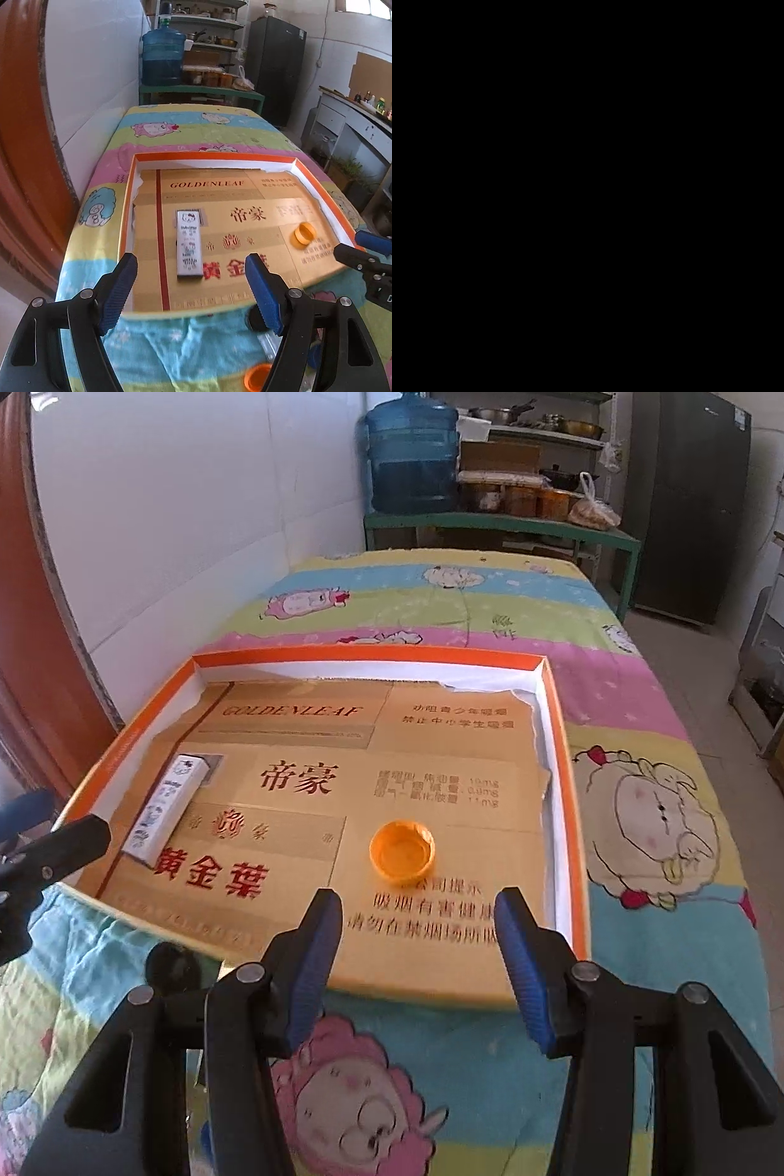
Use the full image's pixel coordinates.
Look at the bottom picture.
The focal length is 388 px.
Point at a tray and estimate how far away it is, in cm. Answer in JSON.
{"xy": [557, 760], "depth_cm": 20.4}
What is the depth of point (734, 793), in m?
0.888
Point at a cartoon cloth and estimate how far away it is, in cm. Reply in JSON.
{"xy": [645, 811], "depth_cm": 20.7}
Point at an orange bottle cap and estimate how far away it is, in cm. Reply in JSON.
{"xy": [402, 851], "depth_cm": 18.5}
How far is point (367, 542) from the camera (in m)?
0.970
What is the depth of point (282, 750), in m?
0.237
